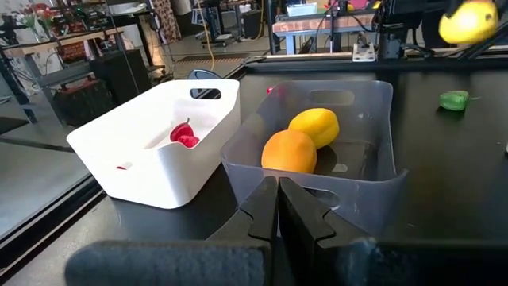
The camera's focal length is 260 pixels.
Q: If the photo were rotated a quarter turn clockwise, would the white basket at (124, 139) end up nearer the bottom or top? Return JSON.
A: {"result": "top"}
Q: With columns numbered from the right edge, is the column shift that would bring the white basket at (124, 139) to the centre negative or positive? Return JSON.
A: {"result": "negative"}
